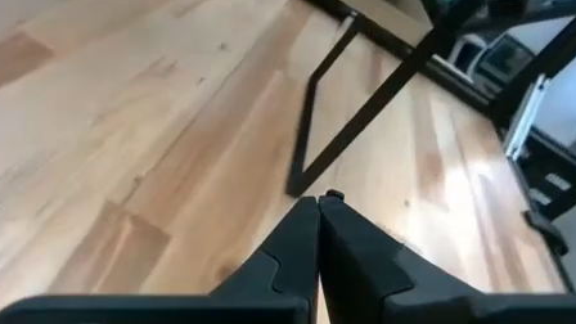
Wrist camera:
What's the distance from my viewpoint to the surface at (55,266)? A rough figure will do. Maybe 19 cm.
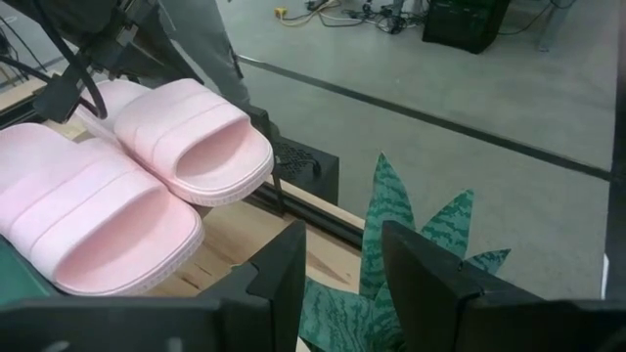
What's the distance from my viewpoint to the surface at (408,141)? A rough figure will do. Maybe 172 cm.
